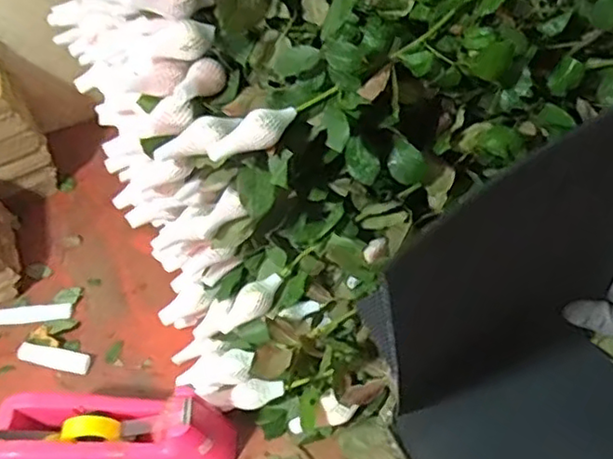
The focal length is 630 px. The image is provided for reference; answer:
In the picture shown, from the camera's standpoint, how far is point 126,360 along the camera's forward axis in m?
0.754

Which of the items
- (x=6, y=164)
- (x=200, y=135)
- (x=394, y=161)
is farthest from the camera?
(x=6, y=164)

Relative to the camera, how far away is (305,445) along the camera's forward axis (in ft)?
2.147

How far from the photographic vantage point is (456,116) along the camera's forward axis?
69.2cm

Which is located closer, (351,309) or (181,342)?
(351,309)

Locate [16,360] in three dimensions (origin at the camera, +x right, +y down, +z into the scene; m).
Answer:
(-0.337, 0.152, 0.765)

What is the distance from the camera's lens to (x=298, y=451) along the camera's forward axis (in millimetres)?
652

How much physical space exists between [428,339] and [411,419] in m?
0.078

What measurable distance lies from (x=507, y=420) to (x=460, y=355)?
0.074 meters

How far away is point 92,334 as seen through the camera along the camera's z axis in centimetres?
78.3

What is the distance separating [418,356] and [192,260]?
26.1 centimetres

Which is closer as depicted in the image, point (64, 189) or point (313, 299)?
point (313, 299)

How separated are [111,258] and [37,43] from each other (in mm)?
335

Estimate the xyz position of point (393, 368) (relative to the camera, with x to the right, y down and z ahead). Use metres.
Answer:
(0.085, 0.136, 0.613)

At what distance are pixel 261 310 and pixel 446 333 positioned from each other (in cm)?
18.9

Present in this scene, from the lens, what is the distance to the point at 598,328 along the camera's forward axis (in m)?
0.517

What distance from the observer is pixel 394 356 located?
61.5 cm

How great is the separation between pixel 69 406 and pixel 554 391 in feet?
1.543

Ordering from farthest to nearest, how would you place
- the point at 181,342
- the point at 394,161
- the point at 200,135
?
the point at 181,342 > the point at 394,161 > the point at 200,135

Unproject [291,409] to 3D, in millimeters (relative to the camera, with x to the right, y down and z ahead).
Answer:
(-16, 193, 680)

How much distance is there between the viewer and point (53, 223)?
0.906m

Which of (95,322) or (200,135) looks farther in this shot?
(95,322)

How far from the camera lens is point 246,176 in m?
0.585
